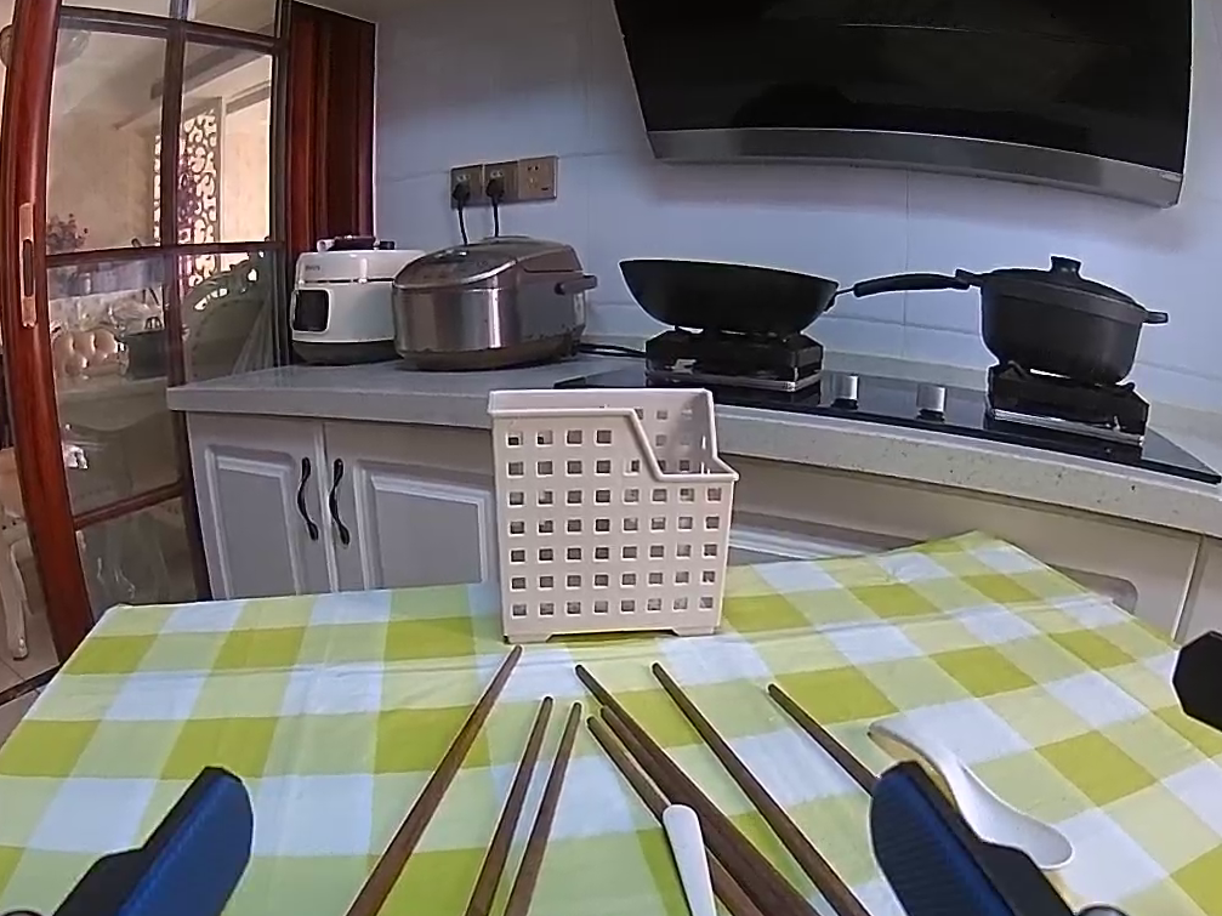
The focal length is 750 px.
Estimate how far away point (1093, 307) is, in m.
0.67
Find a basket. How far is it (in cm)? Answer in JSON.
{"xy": [609, 518], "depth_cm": 44.4}
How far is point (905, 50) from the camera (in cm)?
82.1
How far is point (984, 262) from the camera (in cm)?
102.5
